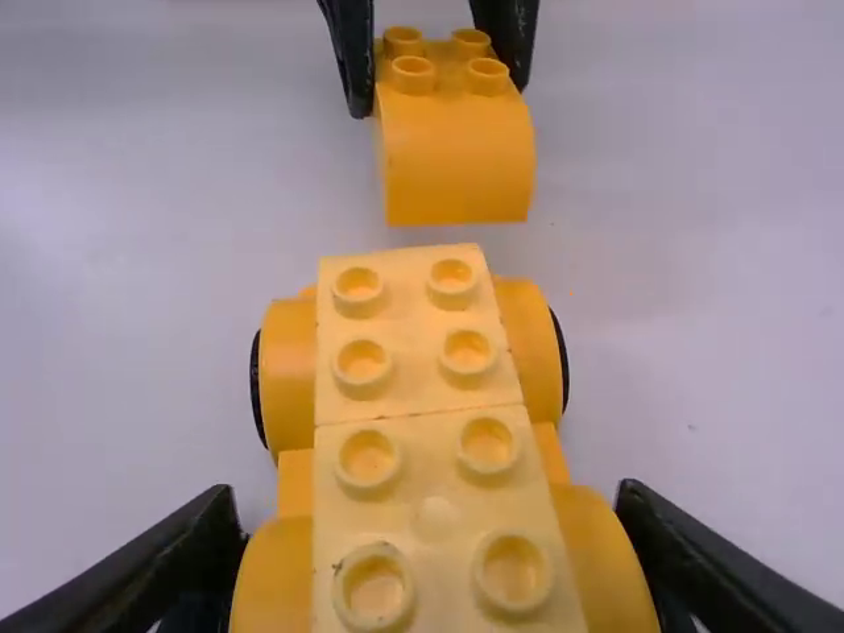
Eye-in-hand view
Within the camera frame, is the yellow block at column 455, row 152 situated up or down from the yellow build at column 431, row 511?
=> Up.
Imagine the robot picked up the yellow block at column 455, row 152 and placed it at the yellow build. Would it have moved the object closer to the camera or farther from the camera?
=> Closer.
